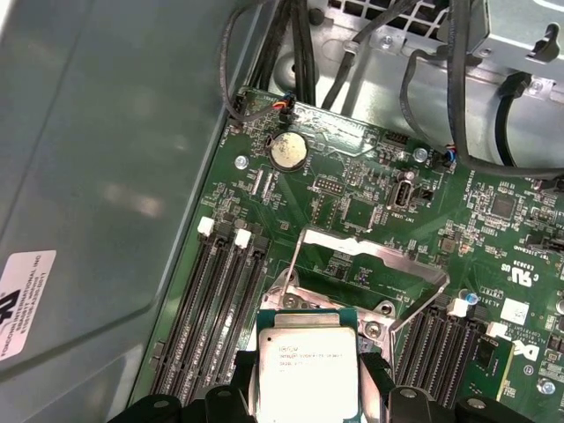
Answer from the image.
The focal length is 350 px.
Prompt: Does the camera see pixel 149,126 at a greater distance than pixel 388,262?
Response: nope

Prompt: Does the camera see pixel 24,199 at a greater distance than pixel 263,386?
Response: nope

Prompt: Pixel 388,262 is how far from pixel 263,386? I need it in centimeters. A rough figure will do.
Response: I'd say 9 centimetres.

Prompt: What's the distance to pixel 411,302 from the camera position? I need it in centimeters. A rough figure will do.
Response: Around 19 centimetres.

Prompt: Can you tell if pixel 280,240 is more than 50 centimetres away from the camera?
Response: nope

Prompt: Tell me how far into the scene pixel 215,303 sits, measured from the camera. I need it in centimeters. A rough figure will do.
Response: I'd estimate 19 centimetres.

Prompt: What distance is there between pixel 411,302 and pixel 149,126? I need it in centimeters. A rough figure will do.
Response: Roughly 16 centimetres in a straight line.

